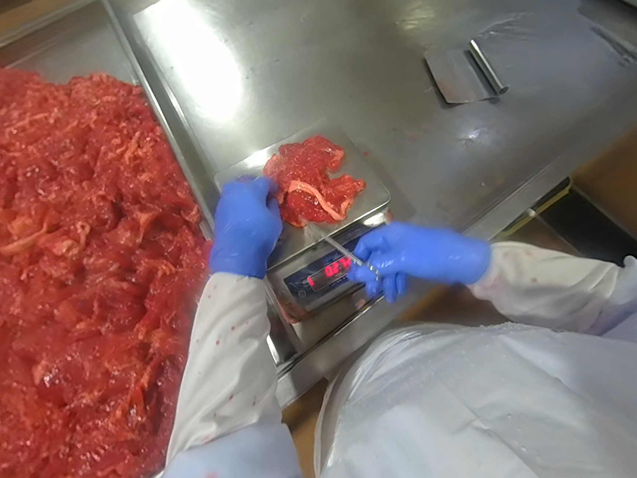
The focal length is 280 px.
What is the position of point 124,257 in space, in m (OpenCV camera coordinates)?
(-0.336, 0.033, 0.481)

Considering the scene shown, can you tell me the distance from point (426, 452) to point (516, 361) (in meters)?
0.087

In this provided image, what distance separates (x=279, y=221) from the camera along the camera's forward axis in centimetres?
37.8

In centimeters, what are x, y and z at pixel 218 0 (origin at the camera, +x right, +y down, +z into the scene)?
(-27.1, -64.4, 75.3)

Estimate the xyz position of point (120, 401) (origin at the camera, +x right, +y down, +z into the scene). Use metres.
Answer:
(-0.298, 0.244, 0.418)

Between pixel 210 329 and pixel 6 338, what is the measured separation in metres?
0.400

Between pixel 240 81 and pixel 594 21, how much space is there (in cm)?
87.2

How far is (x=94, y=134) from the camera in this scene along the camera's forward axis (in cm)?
54.4

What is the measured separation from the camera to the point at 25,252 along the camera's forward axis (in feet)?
1.507

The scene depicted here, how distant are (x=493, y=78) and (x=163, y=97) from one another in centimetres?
72.4

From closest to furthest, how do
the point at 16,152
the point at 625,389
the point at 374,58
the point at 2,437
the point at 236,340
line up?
1. the point at 625,389
2. the point at 236,340
3. the point at 2,437
4. the point at 16,152
5. the point at 374,58

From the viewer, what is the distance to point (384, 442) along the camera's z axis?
0.186 m

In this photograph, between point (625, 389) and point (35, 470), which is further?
point (35, 470)

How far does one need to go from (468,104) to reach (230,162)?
535 mm

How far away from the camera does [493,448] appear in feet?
0.468

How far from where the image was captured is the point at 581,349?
188mm

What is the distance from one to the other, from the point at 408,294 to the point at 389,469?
12.54 inches

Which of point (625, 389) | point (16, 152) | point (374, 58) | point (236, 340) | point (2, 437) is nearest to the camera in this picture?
point (625, 389)

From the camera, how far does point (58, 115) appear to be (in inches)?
21.58

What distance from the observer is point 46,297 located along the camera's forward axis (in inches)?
17.23

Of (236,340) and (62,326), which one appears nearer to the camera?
(236,340)

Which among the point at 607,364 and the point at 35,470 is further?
the point at 35,470

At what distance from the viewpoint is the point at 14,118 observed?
575 mm
